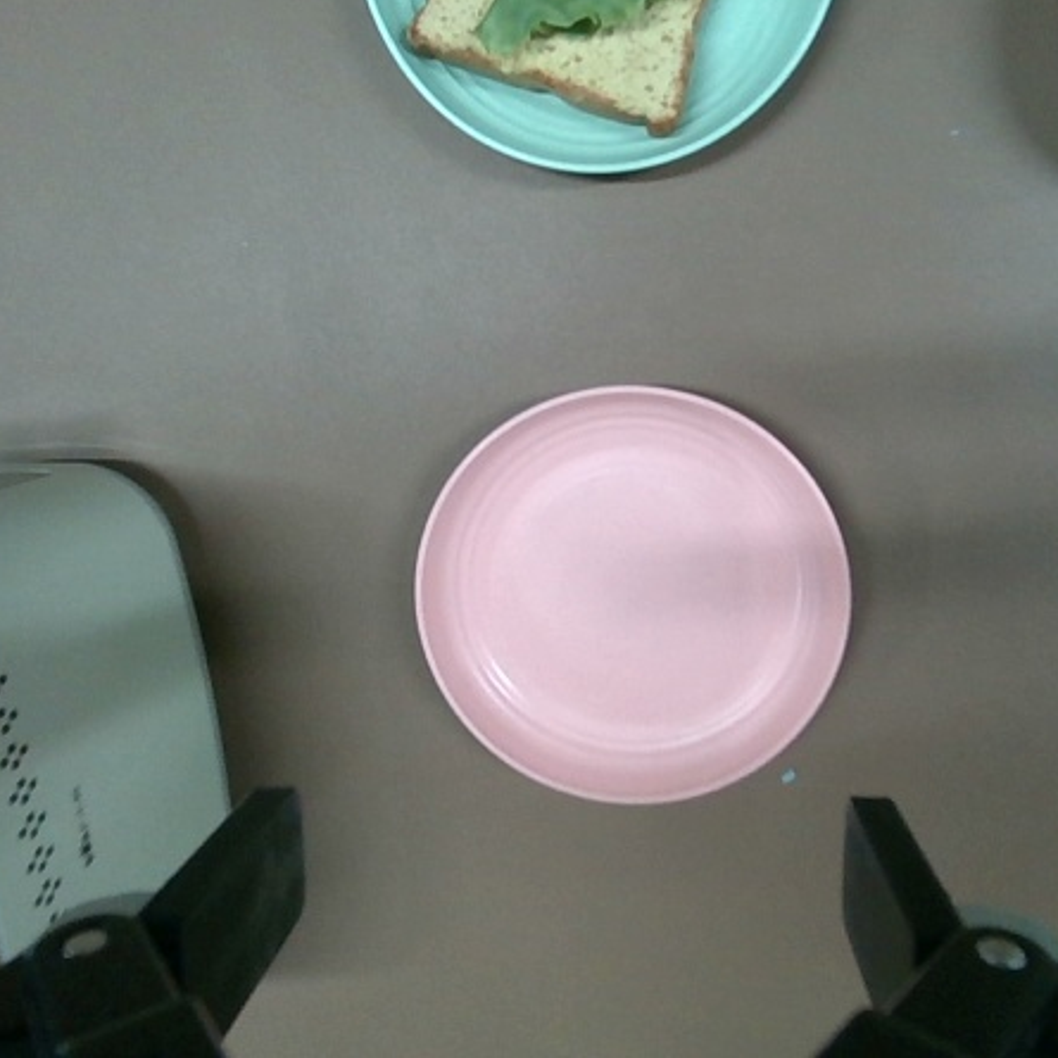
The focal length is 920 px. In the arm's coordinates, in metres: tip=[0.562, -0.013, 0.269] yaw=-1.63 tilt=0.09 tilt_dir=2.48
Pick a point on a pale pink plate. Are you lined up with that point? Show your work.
Pale pink plate: pixel (633, 593)
Spot straight below the gripper: (640, 536)
Error right in the picture ~ -0.003 m
Error up in the picture ~ -0.027 m
Picture right, in the arm's axes = (cos(yaw), sin(yaw)) = (cos(-1.63), sin(-1.63)) = (-0.059, -0.998)
Picture up, in the arm's axes = (-sin(yaw), cos(yaw)) = (0.998, -0.059)
Move = error right * picture right + error up * picture up = -0.003 * (-0.059, -0.998) + (-0.027) * (0.998, -0.059) = (-0.027, 0.005) m
Target = tip + move = (0.562, -0.013) + (-0.027, 0.005) = (0.535, -0.008) m
Length of the move = sqrt((-0.027)**2 + 0.005**2) = 0.027 m
Lined up (within 0.02 m)? 0.027 >= 0.02, so no
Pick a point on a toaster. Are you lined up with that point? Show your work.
Toaster: pixel (41, 723)
Spot straight below the gripper: (640, 536)
Error right in the picture ~ -0.212 m
Error up in the picture ~ -0.043 m
Picture right, in the arm's axes = (cos(yaw), sin(yaw)) = (cos(-1.63), sin(-1.63)) = (-0.059, -0.998)
Picture up, in the arm's axes = (-sin(yaw), cos(yaw)) = (0.998, -0.059)
Move = error right * picture right + error up * picture up = -0.212 * (-0.059, -0.998) + (-0.043) * (0.998, -0.059) = (-0.030, 0.214) m
Target = tip + move = (0.562, -0.013) + (-0.030, 0.214) = (0.532, 0.201) m
Length of the move = sqrt((-0.030)**2 + 0.214**2) = 0.216 m
Lined up (within 0.02 m)? 0.216 >= 0.02, so no
